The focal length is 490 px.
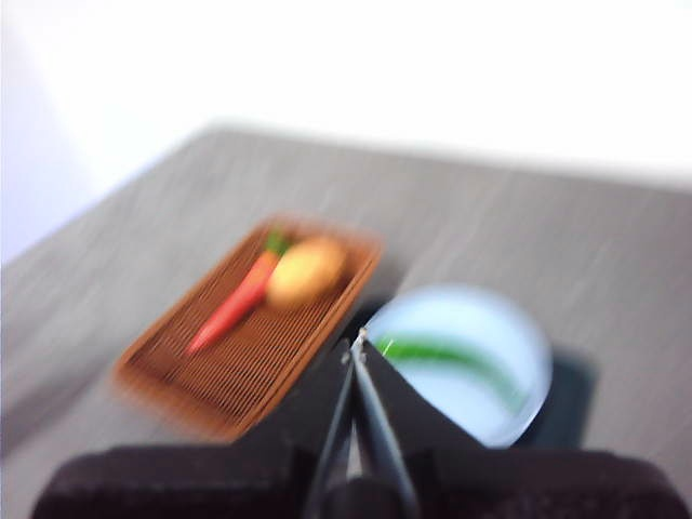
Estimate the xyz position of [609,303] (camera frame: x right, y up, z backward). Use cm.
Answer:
(28.5, -5.1, -54.8)

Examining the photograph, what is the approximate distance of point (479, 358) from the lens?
510 millimetres

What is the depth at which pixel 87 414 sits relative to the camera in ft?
1.80

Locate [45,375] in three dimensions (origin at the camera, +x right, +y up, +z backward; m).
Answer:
(-0.377, -0.144, -0.598)

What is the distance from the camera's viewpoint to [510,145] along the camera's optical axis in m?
0.78

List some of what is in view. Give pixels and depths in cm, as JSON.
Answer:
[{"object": "plate", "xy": [460, 406], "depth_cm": 48.0}, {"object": "pepper", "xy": [449, 358], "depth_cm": 52.1}]

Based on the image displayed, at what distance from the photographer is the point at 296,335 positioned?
559 millimetres

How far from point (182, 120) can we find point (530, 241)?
0.80 meters

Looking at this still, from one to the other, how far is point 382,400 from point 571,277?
55.2 centimetres

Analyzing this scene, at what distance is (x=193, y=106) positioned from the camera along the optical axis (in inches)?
41.87

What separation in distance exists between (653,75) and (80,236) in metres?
0.88

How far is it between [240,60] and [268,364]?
63.9cm

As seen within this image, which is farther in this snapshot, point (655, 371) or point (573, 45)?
point (573, 45)

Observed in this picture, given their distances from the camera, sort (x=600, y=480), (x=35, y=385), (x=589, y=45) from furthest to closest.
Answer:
1. (x=589, y=45)
2. (x=35, y=385)
3. (x=600, y=480)

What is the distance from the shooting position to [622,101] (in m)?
0.66

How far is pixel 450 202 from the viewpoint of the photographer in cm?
72.8

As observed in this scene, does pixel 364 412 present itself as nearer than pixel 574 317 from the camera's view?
Yes

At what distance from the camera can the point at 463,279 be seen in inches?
24.03
